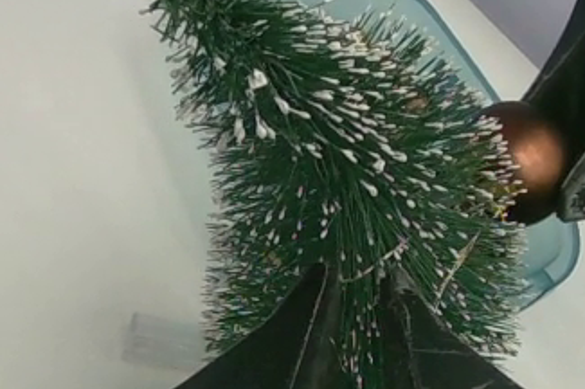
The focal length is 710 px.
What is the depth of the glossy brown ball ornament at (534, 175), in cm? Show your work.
Real size ≈ 4.2 cm
Opposite edges: (519, 102), (543, 216)
Size in pixels = sqrt((543 - 519)^2 + (216 - 102)^2) = 116 px
Distance from the camera = focal length * real size / size in pixels = 710 * 4.2 / 116 = 25.7 cm
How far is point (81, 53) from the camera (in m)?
0.583
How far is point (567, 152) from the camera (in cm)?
24.9
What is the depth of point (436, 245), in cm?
15.2
